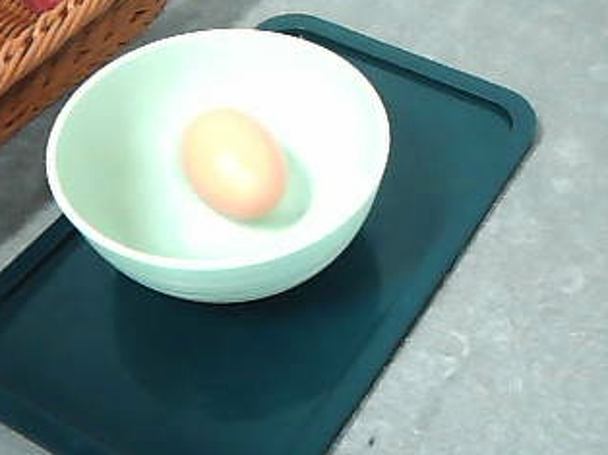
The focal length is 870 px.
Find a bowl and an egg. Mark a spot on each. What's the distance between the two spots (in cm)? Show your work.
Bowl: pixel (117, 181), depth ≈ 36.8 cm
Egg: pixel (233, 161), depth ≈ 38.6 cm
Difference across the image ≈ 4.7 cm
Depth difference = 38.6 - 36.8 = 1.8 cm
Straight-line distance = √(difference across the image² + depth difference²) = √(4.7² + 1.8²) = 5.0 cm
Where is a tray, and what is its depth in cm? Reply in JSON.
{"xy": [204, 409], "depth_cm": 34.5}
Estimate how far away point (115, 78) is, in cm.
36.9
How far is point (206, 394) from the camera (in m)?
0.349
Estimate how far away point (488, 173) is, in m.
0.416
